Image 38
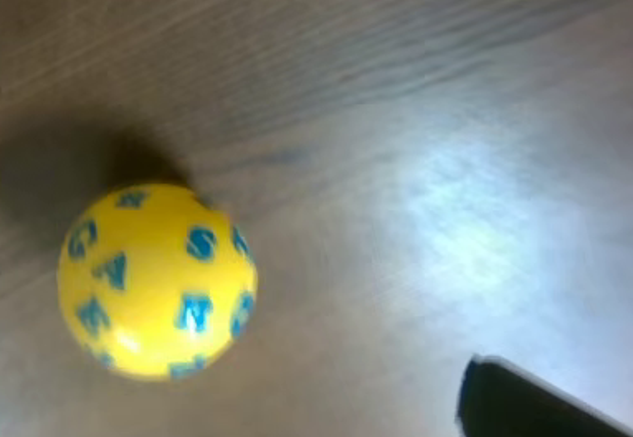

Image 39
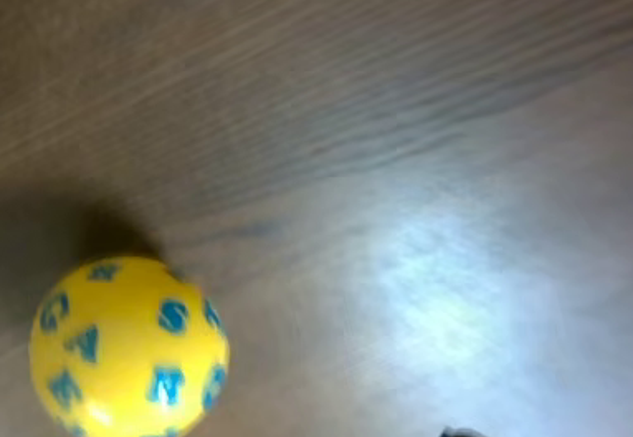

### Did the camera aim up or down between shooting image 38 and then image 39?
Up

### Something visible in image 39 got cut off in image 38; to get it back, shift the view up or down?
Up

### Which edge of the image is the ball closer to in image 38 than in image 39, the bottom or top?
Top

